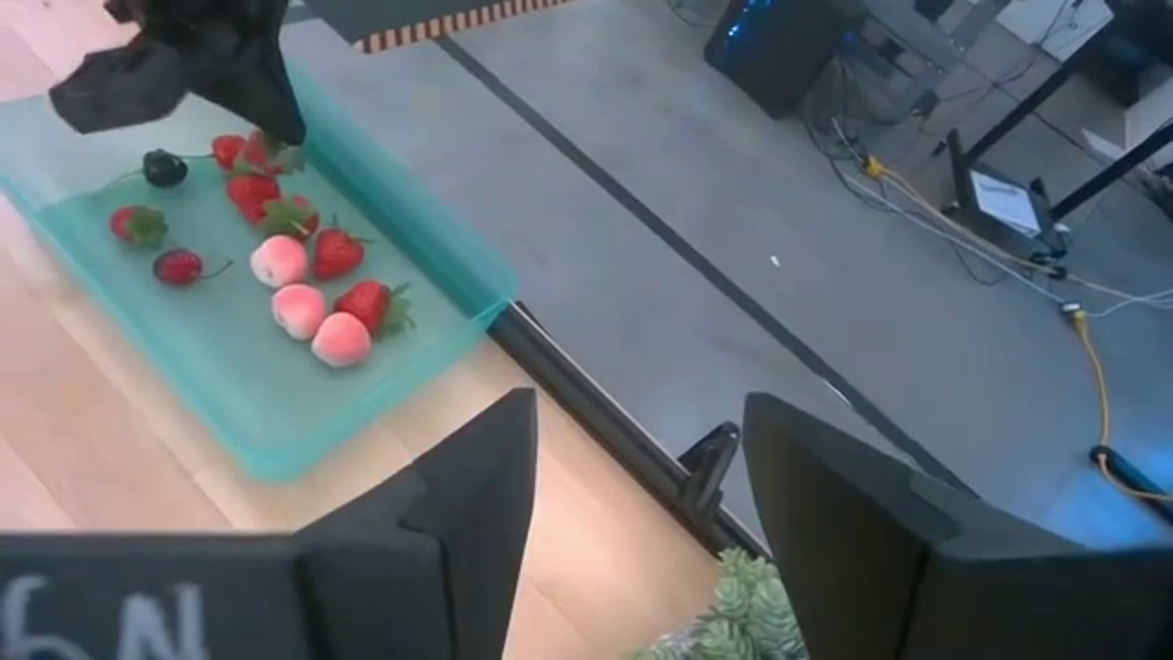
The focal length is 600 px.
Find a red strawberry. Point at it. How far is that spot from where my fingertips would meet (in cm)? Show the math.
Where the fingertips would meet: pixel (644, 430), depth ~ 10.9 cm
Red strawberry: pixel (253, 189), depth ~ 39.4 cm
Ahead = object depth - fingertip depth = 39.4 - 10.9 = 28.5 cm
Right of the fingertips ~ -23.2 cm
Down from the fingertips ~ -11.1 cm
Total distance = sqrt(ahead**2 + right**2 + down**2) = sqrt(28.5**2 + (-23.2)**2 + (-11.1)**2) = 38.4 cm
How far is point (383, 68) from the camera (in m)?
1.83
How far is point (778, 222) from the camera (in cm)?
214.7
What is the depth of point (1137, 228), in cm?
334.8
